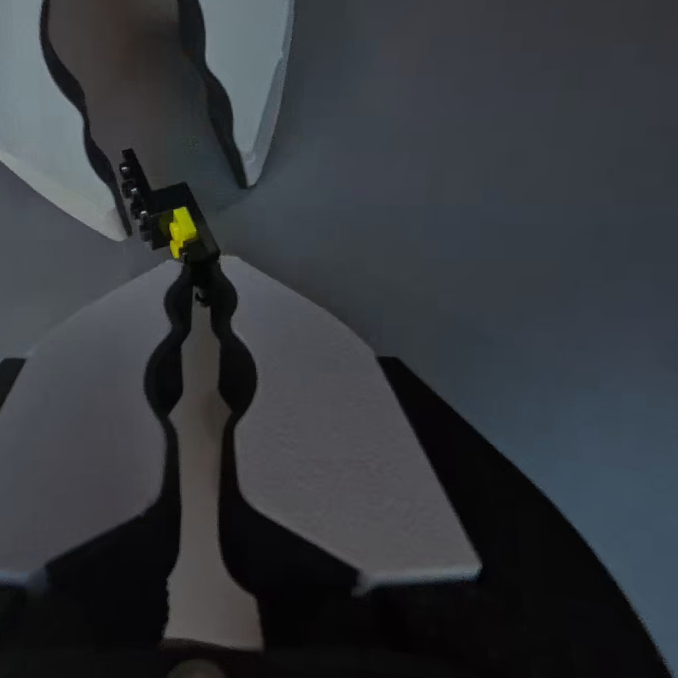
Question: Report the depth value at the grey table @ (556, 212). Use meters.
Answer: 0.155m

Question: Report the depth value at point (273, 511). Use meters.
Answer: 0.071m

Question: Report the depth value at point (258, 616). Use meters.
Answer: 0.154m

